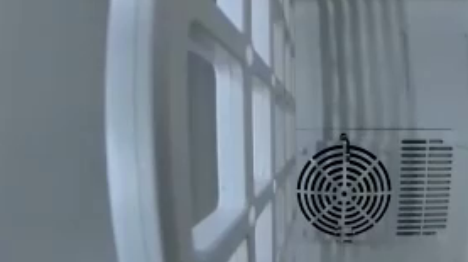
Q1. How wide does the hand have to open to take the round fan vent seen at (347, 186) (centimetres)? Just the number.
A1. 7.8

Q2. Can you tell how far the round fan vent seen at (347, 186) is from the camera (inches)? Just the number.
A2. 7.9

